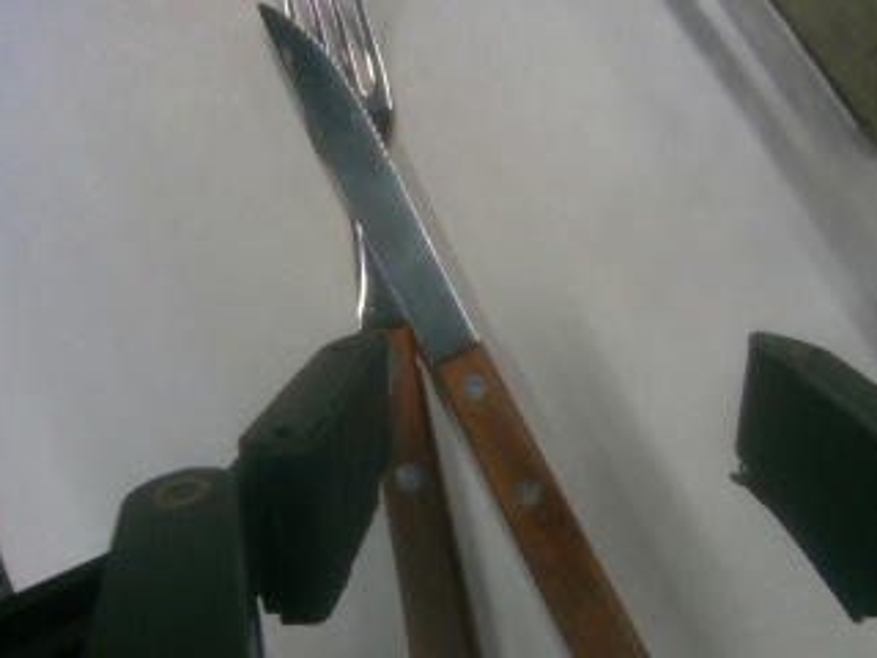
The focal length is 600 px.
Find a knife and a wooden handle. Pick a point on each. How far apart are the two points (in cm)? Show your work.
Knife: pixel (571, 579), depth ≈ 13.7 cm
Wooden handle: pixel (590, 618), depth ≈ 13.4 cm
Gap in the image plane ≈ 0.9 cm
Depth gap = 13.7 - 13.4 = 0.3 cm
Distance = √(gap in the image plane² + depth gap²) = √(0.9² + 0.3²) = 0.9 cm
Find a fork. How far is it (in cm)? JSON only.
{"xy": [437, 612], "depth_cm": 12.2}
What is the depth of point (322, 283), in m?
0.16
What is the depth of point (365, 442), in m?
0.09
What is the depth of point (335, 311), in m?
0.15
